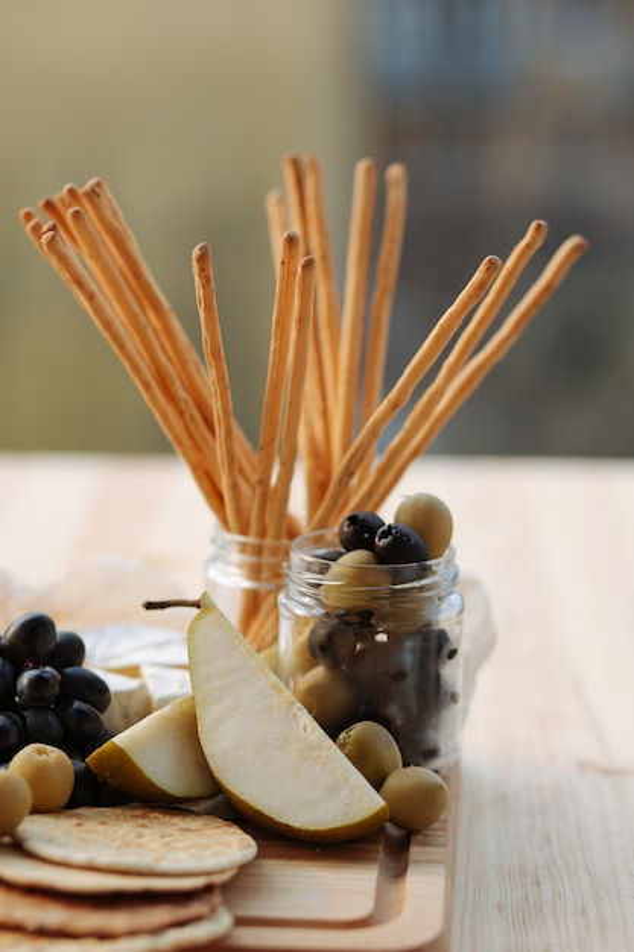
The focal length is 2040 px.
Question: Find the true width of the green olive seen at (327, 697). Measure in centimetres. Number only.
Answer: 2.2

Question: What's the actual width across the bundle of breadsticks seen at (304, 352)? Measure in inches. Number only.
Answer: 7.3

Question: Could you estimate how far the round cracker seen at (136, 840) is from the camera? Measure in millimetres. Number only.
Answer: 647

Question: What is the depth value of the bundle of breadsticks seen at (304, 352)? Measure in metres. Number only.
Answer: 0.729

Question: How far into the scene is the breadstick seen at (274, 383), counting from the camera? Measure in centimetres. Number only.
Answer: 74.6

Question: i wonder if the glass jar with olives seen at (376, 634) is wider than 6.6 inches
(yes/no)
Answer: No.

